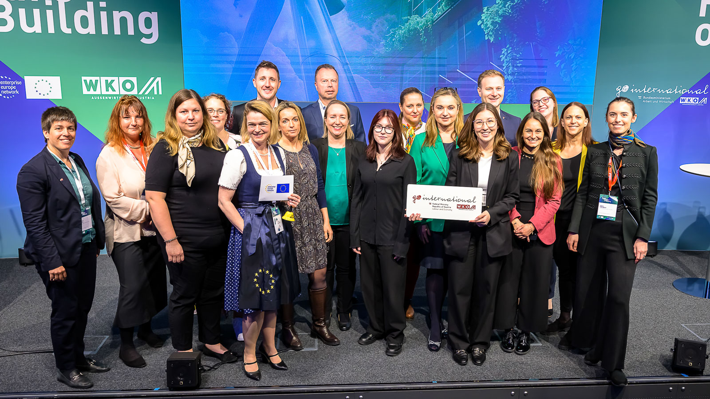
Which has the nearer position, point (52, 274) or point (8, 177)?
point (52, 274)

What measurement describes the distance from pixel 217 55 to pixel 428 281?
12.5 ft

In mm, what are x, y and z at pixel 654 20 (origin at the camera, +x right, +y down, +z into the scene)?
(3768, -2256, 5324)

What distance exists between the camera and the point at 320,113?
3.75 m

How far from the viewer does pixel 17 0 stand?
4812 millimetres

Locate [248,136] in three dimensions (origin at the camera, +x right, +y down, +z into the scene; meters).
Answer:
(-0.67, -0.39, 2.66)

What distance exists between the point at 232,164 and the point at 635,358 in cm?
315

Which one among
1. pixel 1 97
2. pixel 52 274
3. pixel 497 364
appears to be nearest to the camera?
pixel 52 274

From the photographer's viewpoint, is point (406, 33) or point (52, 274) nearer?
point (52, 274)

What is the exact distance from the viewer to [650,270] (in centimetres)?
507

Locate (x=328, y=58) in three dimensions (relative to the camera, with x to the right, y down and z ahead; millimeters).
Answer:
(-332, -1778, 5328)

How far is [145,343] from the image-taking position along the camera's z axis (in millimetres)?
3275

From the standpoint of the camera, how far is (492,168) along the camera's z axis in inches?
112

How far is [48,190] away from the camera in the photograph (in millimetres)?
2516

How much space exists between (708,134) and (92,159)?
26.1 feet

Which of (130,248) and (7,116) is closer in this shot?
(130,248)

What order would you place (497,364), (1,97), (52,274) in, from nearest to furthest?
(52,274), (497,364), (1,97)

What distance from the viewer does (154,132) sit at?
18.4 feet

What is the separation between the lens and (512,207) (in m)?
2.84

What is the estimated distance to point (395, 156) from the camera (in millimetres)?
2977

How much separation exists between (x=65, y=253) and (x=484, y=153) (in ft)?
8.92

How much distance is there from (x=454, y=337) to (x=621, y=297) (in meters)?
1.11

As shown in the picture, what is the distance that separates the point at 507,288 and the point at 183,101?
8.23 ft
